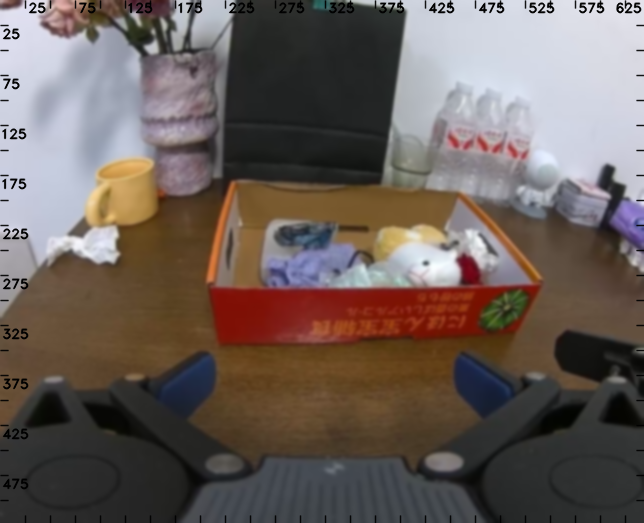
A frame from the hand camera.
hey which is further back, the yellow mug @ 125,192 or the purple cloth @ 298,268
I think the yellow mug.
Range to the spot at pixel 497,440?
Close to 6.4 cm.
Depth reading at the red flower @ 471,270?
It's about 39.8 cm away.
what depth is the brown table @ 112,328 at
The depth is 33.7 cm.
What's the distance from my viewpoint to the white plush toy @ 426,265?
It's 36.3 cm away.
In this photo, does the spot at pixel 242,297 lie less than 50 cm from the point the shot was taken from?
Yep
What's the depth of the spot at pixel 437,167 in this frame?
Estimated at 64.4 cm.
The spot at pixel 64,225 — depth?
72.9 cm.
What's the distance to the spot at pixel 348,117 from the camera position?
Somewhere near 52.9 cm.
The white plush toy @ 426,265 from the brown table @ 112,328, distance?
It's about 32.6 cm.
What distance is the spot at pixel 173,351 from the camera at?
About 32.3 cm from the camera.
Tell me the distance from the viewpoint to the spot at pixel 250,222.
Estimated at 51.2 cm.
